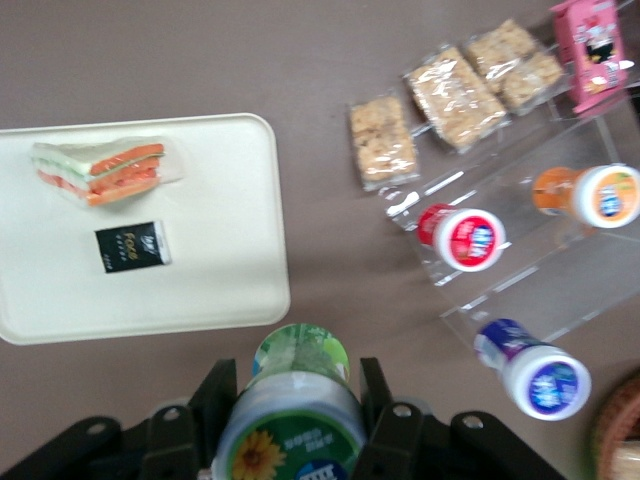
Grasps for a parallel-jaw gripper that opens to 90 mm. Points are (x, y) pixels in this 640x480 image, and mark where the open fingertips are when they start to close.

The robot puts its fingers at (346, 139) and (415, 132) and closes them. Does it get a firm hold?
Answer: Yes

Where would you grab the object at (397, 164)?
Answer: [[346, 145], [416, 133]]

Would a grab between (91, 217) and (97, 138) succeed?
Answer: Yes

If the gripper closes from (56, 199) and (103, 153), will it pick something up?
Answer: No

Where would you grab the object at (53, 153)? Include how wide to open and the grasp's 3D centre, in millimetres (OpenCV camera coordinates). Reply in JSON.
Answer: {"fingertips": [[78, 142], [81, 210]], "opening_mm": 70, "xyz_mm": [-254, -66, 396]}

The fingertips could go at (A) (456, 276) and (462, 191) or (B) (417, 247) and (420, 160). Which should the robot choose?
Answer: A

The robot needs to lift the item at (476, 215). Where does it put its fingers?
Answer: [[441, 272], [474, 197]]

